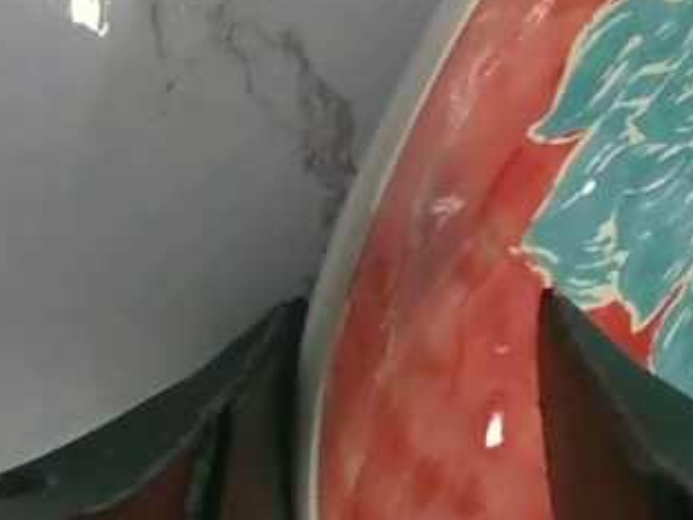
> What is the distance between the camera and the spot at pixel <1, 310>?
Close to 0.12 metres.
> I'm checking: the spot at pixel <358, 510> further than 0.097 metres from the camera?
Yes.
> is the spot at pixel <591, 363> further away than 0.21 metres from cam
No.
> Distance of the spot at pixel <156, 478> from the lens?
Its depth is about 0.08 metres.
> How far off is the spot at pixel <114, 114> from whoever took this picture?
I'd estimate 0.12 metres.
